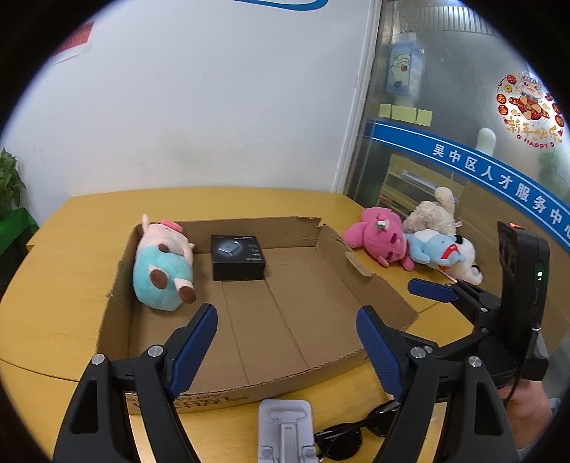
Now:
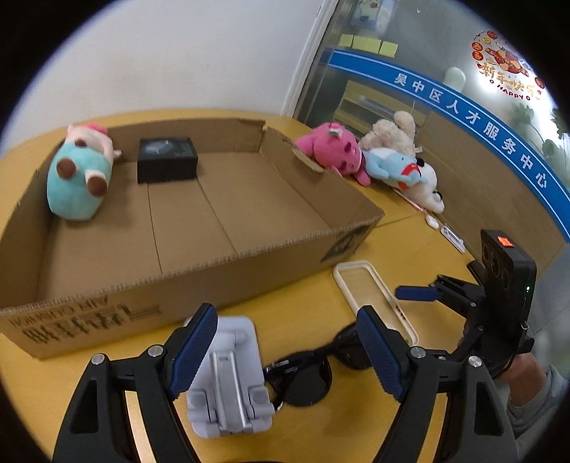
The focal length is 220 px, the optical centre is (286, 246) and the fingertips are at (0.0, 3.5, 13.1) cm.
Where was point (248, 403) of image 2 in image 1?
[301, 456]
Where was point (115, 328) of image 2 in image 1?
[211, 405]
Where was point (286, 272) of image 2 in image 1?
[338, 370]
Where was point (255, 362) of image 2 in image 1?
[309, 430]
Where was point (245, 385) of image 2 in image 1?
[301, 445]
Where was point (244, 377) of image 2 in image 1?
[301, 440]
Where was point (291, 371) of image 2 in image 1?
[333, 437]
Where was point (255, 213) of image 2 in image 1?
[315, 314]
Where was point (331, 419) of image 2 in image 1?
out of view
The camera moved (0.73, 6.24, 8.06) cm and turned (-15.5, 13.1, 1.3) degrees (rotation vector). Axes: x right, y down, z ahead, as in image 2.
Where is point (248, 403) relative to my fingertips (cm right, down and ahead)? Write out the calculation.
Match in image 1: (301, 456)
Lens distortion: too large to triangulate
Depth by eye: about 13.5 cm
Right of the camera: about -2.9 cm
Down from the camera: about 12.1 cm
Offset = (right, down, depth) - fingertips = (-2.9, 12.1, 13.5) - (0.0, 3.5, 13.1) = (-2.9, 8.6, 0.4) cm
Between the fingers? no
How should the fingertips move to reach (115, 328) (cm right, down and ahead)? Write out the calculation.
Match in image 1: (211, 405)
Lens distortion: too large to triangulate
Depth by eye: about 12.3 cm
Right of the camera: about -13.3 cm
Down from the camera: about 6.4 cm
Offset = (right, down, depth) - fingertips = (-13.3, 6.4, 12.3) - (0.0, 3.5, 13.1) = (-13.3, 2.9, -0.8) cm
Between the fingers? no
